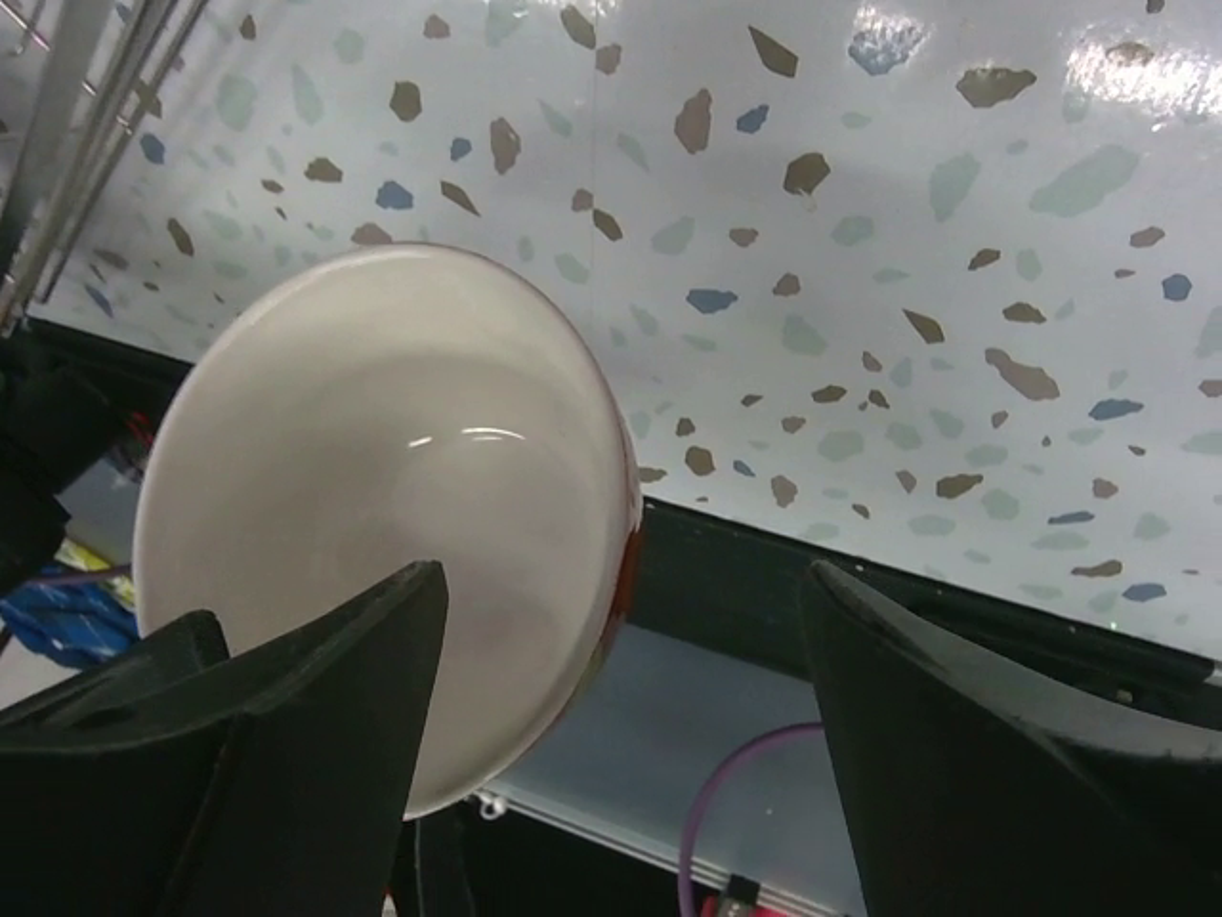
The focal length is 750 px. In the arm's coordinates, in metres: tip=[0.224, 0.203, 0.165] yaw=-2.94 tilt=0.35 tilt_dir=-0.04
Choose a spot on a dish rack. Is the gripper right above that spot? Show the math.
Dish rack: pixel (107, 52)
Spot straight below the gripper: (619, 560)
Error right in the image ≈ -0.273 m
Error up in the image ≈ 0.024 m
Image right, in the arm's axes = (cos(yaw), sin(yaw)) = (cos(-2.94), sin(-2.94)) = (-0.980, -0.200)
Image up, in the arm's axes = (-sin(yaw), cos(yaw)) = (0.200, -0.980)
Move = error right × image right + error up × image up = -0.273 × (-0.980, -0.200) + 0.024 × (0.200, -0.980) = (0.272, 0.031) m
New position = tip + move = (0.224, 0.203) + (0.272, 0.031) = (0.496, 0.234) m
Distance to move = √(0.272² + 0.031²) = 0.274 m
Lined up (within 0.02 m)? 0.274 ≥ 0.02, so no
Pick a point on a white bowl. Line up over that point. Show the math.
White bowl: pixel (401, 409)
Spot straight below the gripper: (619, 560)
Error right in the image ≈ -0.071 m
Error up in the image ≈ -0.008 m (measured parallel to the ground, though from here the point appears above the landing spot)
Image right, in the arm's axes = (cos(yaw), sin(yaw)) = (cos(-2.94), sin(-2.94)) = (-0.980, -0.200)
Image up, in the arm's axes = (-sin(yaw), cos(yaw)) = (0.200, -0.980)
Move = error right × image right + error up × image up = -0.071 × (-0.980, -0.200) + (-0.008) × (0.200, -0.980) = (0.068, 0.022) m
New position = tip + move = (0.224, 0.203) + (0.068, 0.022) = (0.292, 0.225) m
Distance to move = √(0.068² + 0.022²) = 0.071 m
Already lined up (within 0.02 m)? 0.071 ≥ 0.02, so no
